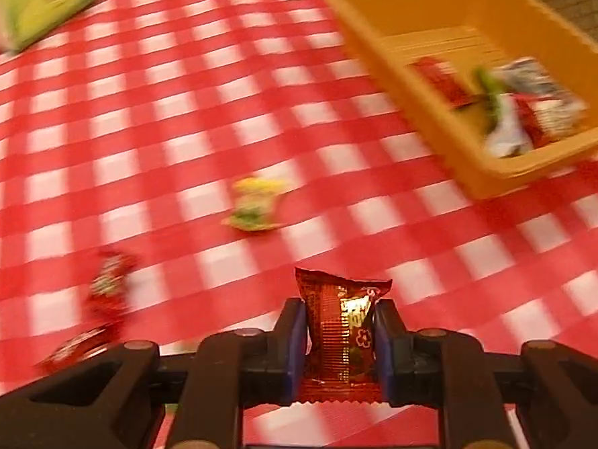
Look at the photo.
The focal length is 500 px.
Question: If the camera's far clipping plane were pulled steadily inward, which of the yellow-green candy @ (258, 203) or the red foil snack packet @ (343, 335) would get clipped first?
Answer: The yellow-green candy.

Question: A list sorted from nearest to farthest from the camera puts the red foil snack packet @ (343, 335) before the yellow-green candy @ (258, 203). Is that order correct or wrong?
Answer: Correct.

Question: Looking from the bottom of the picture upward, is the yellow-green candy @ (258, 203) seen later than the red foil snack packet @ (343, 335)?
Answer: Yes.

